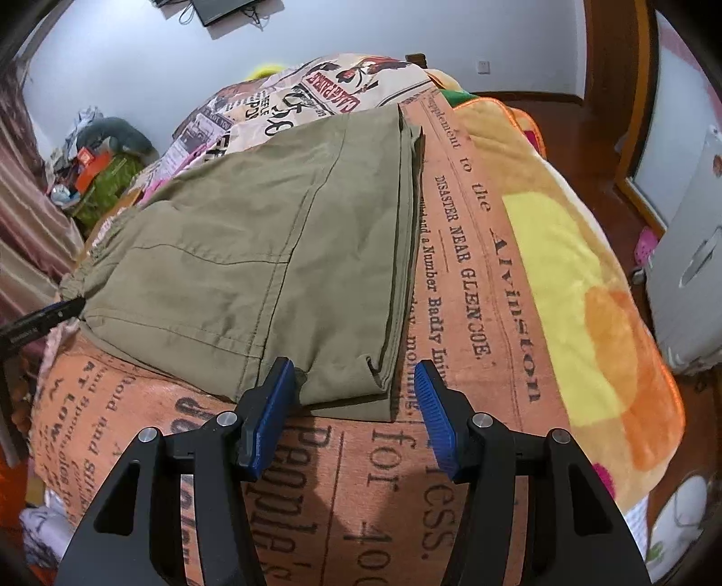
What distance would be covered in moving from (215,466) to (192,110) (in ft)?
5.975

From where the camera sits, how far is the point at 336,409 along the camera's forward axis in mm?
108

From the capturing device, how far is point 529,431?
10.2 centimetres

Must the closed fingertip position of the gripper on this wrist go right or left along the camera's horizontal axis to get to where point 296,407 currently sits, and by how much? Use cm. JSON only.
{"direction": "left", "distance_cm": 2.4}

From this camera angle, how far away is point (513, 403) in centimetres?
11.1

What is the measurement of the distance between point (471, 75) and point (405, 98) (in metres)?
1.504

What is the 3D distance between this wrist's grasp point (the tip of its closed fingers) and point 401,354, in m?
0.024

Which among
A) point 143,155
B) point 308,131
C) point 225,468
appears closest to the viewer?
point 225,468

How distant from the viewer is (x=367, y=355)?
0.120 metres

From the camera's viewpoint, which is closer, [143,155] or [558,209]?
[558,209]

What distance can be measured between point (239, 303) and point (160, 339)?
0.165ft

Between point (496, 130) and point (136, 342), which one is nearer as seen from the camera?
point (136, 342)

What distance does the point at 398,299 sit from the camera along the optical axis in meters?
0.145

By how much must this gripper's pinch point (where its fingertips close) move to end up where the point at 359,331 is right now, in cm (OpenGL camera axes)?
(0.2, 2.1, -0.2)

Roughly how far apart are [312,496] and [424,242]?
0.532 ft

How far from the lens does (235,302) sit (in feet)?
0.450

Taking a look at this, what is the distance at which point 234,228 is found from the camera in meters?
0.180

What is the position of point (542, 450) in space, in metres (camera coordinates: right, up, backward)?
(0.058, -0.046, -0.061)

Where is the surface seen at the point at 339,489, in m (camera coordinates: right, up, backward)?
(-0.005, -0.070, -0.085)

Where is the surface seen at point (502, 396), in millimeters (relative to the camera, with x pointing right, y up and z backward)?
(71, -46, -112)

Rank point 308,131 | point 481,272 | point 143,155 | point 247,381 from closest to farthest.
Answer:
point 247,381 → point 481,272 → point 308,131 → point 143,155

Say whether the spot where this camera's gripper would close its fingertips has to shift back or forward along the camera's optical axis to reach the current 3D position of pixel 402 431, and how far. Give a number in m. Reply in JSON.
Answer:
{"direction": "back", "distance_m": 0.027}

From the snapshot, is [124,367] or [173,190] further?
[173,190]

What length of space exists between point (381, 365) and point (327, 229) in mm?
92

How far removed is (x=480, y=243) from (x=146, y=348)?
0.217 meters

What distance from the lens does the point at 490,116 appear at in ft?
0.834

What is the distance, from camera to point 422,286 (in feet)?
0.518
